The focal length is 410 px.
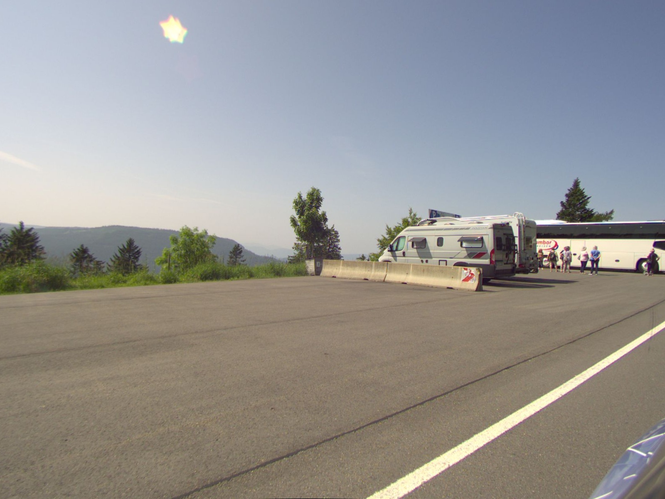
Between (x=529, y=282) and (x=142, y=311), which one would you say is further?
(x=529, y=282)

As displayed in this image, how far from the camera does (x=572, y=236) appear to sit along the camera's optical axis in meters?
31.5

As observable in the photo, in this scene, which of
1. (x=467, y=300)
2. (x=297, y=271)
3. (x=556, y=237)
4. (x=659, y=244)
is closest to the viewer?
(x=467, y=300)

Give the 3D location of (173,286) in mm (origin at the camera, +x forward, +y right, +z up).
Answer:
(14566, -5737, -1276)

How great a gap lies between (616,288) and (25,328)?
61.8 ft

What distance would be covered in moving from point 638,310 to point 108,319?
12.3 m

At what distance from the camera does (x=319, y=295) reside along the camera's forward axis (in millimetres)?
12268

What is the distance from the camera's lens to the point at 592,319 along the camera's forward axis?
9.00 meters

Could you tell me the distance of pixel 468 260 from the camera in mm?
17428

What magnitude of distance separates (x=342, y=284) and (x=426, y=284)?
3.30m

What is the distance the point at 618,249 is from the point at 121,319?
32.2 metres

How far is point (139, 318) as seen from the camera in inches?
313

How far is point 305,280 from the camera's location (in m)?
17.8

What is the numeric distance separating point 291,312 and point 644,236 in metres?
29.0

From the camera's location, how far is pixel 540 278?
2116cm

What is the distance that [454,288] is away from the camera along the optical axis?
49.3 feet

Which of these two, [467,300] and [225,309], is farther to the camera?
[467,300]

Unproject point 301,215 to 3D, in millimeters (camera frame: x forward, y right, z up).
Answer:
(23358, -1792, 1883)

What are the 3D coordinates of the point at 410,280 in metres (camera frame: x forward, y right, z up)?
(16.71, 3.11, -1.18)

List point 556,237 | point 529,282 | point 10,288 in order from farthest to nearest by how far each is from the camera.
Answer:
point 556,237 > point 529,282 > point 10,288

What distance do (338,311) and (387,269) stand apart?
8713 mm

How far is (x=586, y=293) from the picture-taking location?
14.3m

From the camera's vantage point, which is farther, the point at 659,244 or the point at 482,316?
the point at 659,244
